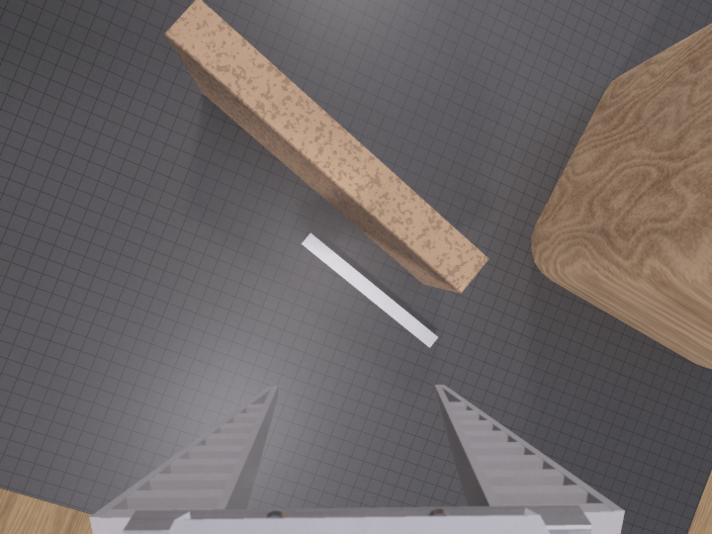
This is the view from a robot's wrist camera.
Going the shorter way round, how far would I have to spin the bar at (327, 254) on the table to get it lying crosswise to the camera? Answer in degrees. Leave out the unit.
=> 39
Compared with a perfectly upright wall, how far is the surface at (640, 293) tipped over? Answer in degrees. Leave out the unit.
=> 0
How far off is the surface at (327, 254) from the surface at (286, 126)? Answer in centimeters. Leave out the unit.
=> 9.5
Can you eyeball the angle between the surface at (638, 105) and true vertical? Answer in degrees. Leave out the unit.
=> 0
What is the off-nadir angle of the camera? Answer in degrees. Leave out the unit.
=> 7
